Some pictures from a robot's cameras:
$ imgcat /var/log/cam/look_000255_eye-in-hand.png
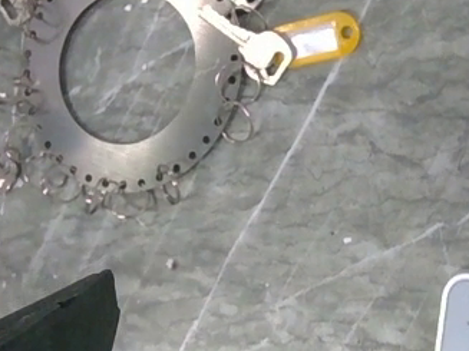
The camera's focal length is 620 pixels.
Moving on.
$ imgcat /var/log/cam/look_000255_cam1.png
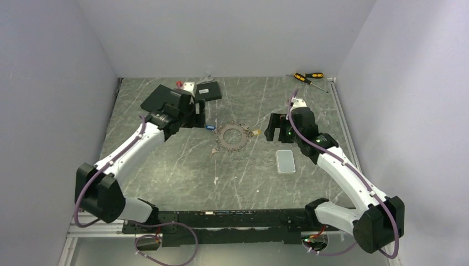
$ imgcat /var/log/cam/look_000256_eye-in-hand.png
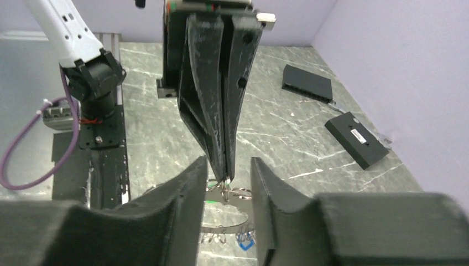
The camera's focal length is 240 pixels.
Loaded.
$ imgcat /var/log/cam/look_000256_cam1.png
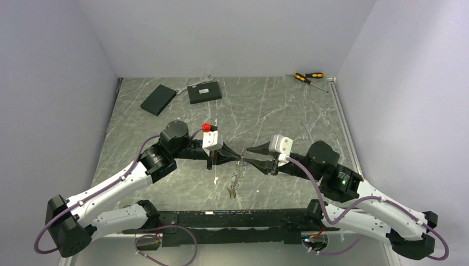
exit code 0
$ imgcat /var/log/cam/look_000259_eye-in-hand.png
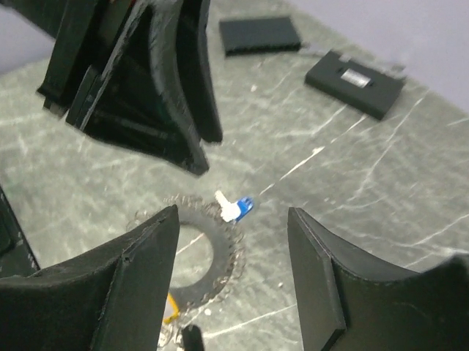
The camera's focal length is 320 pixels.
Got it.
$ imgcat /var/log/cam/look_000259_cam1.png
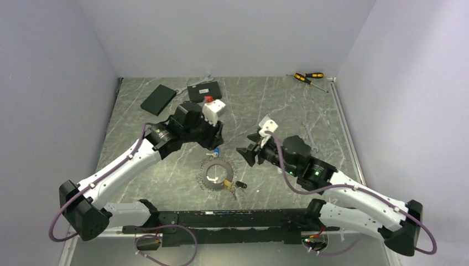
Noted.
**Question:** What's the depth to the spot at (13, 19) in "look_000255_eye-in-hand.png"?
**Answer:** It's 395 millimetres away.

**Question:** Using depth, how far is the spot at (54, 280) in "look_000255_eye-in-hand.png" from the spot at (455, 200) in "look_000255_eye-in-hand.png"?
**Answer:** About 231 millimetres.

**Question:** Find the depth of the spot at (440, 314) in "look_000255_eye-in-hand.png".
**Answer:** Roughly 263 millimetres from the viewpoint.

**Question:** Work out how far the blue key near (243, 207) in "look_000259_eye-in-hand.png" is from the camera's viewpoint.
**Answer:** 458 millimetres from the camera.

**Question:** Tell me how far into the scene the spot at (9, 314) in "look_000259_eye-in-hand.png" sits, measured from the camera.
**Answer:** Depth: 48 millimetres.

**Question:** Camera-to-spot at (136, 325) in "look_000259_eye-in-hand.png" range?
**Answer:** The depth is 92 millimetres.

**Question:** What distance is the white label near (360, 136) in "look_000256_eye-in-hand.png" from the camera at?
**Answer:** 660 millimetres, roughly.

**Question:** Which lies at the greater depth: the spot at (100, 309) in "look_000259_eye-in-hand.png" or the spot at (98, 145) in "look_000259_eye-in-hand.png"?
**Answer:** It would be the spot at (98, 145) in "look_000259_eye-in-hand.png".

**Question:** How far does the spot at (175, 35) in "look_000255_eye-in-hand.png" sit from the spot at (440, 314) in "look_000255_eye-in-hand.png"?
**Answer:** It comes to 204 millimetres.

